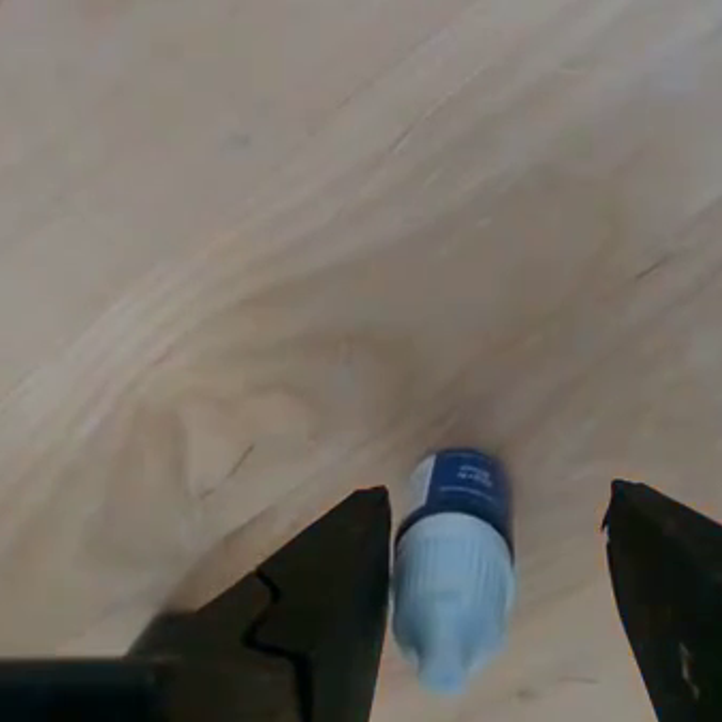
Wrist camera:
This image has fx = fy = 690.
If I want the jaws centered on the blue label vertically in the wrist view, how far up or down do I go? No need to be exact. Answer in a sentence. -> Jog 4 mm up.
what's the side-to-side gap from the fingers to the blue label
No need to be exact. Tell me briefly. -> Approximately 4 mm to the left.
